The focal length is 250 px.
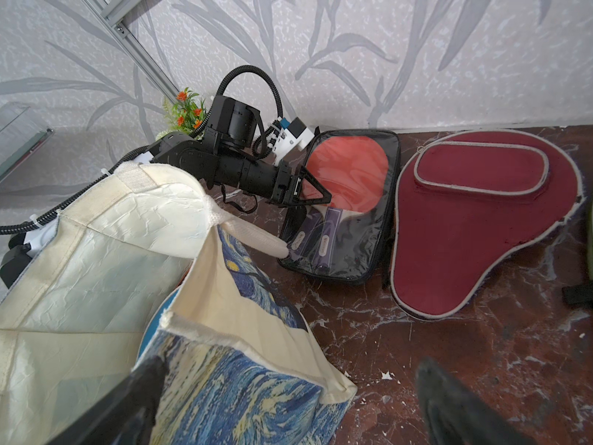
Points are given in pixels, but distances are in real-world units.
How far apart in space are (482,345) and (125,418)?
0.348 metres

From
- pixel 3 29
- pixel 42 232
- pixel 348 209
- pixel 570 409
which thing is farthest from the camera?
pixel 3 29

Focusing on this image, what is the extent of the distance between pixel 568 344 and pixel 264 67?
2.104 feet

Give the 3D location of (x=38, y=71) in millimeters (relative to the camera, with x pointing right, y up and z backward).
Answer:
(-598, 326, -556)

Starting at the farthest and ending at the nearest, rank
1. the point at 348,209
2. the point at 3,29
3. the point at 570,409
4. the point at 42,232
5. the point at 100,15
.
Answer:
1. the point at 100,15
2. the point at 3,29
3. the point at 348,209
4. the point at 42,232
5. the point at 570,409

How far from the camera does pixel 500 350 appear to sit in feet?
0.921

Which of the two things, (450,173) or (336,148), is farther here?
(336,148)

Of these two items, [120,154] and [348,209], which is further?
[120,154]

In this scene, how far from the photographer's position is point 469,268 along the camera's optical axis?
11.67 inches

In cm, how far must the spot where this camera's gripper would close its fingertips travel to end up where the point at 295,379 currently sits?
12.8

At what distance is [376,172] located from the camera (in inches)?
17.80

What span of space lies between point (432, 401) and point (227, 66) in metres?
0.705

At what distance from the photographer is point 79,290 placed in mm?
310

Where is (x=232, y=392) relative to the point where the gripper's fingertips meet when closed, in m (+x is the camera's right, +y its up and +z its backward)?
(-0.036, -0.045, -0.056)

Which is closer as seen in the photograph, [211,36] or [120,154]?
[211,36]

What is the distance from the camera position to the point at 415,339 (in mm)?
320

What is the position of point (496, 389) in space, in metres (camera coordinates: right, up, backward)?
(0.207, -0.163, -0.267)

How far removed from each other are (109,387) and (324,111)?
0.623 meters

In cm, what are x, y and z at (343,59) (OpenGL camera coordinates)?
(8.7, 28.6, -47.6)

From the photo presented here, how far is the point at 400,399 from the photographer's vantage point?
296 mm

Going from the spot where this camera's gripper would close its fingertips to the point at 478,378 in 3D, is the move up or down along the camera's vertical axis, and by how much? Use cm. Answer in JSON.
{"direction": "down", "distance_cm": 10.7}

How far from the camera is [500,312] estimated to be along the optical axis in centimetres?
29.7

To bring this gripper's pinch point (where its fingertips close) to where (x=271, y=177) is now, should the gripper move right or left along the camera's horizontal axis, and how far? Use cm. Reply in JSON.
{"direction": "left", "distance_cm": 3.8}

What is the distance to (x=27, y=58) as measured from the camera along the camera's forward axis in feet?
1.766

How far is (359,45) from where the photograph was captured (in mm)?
443

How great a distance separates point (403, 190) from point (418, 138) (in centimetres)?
14.2

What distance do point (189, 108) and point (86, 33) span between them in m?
0.294
